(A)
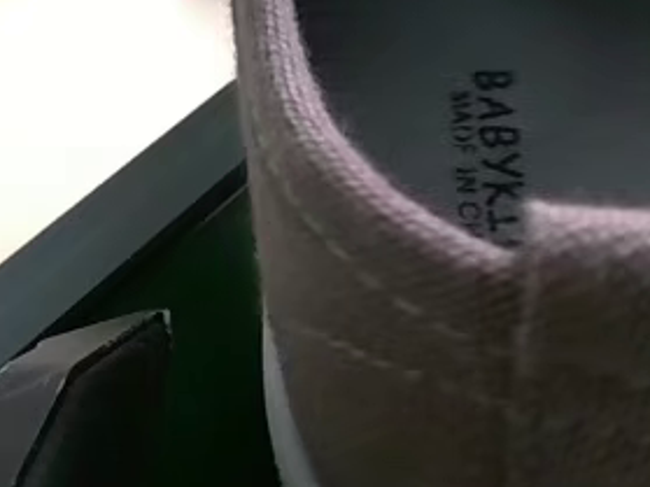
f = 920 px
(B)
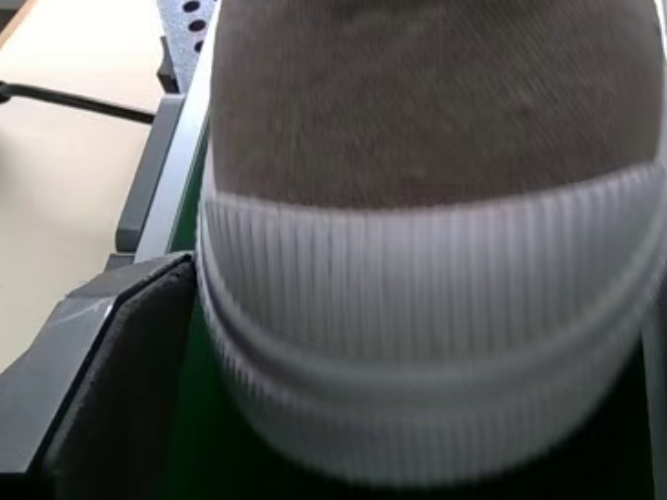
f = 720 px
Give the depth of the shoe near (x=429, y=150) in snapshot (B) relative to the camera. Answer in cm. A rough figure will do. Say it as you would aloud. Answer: seven centimetres
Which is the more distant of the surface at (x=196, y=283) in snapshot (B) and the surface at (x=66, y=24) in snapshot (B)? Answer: the surface at (x=66, y=24) in snapshot (B)
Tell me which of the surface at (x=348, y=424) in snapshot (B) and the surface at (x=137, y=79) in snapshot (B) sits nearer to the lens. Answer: the surface at (x=348, y=424) in snapshot (B)
